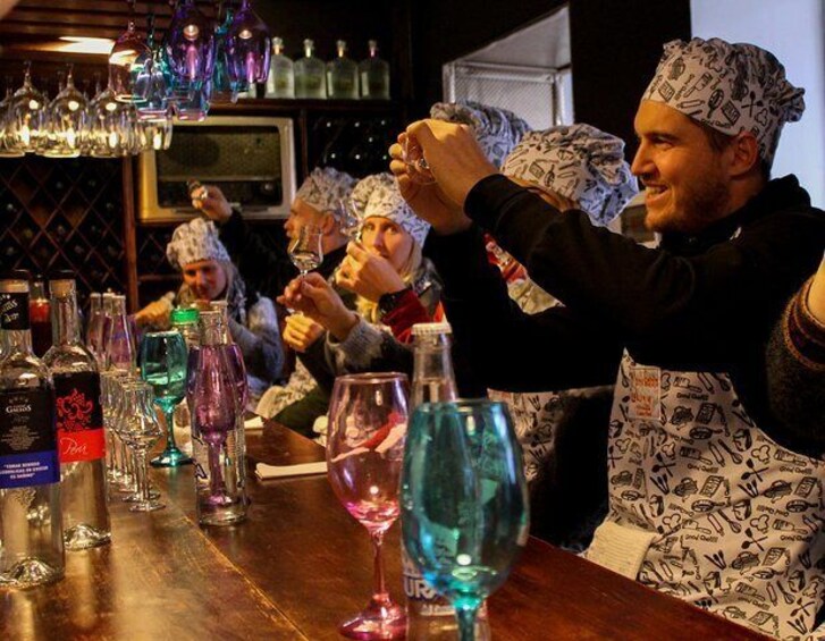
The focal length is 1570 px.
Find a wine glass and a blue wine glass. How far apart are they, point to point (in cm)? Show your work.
Wine glass: at (370, 479), depth ~ 132.6 cm
Blue wine glass: at (464, 502), depth ~ 108.0 cm
Gap in the image plane ~ 7.2 cm
Depth gap = 132.6 - 108.0 = 24.6 cm
Total distance = sqrt(gap in the image plane**2 + depth gap**2) = sqrt(7.2**2 + 24.6**2) = 25.6 cm
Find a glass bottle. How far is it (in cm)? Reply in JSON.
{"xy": [431, 390], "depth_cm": 121.0}
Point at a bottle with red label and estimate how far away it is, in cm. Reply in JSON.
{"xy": [77, 423], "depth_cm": 166.3}
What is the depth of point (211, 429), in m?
1.73
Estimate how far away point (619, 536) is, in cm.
207.8
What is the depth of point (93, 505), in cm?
169.6
